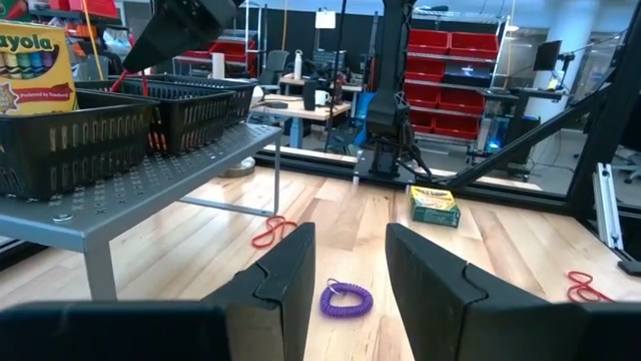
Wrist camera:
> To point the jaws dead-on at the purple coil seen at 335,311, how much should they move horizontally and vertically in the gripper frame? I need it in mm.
To line the gripper up with the purple coil seen at 335,311 in its own frame, it should move 1 mm to the right and 170 mm down.
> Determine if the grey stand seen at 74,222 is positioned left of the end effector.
Yep.
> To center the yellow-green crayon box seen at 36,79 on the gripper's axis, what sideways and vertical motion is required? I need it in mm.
The sideways and vertical offset from the gripper's axis to the yellow-green crayon box seen at 36,79 is 213 mm to the left and 47 mm up.
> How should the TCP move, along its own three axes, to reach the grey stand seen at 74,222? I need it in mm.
Using the gripper's own axes, the move from the fingertips to the grey stand seen at 74,222 is 147 mm to the left, 25 mm down and 61 mm forward.
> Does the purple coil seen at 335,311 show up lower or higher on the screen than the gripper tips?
In the image, the purple coil seen at 335,311 appears lower than the gripper tips.
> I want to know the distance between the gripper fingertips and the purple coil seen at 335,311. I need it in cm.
The gap is 23.2 cm.
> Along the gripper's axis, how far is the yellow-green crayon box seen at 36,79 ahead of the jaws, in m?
Roughly 0.141 m ahead of the tips.
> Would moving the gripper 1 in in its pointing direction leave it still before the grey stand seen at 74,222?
Yep.
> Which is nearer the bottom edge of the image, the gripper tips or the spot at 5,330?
The spot at 5,330 is nearer the bottom of the image than the gripper tips.
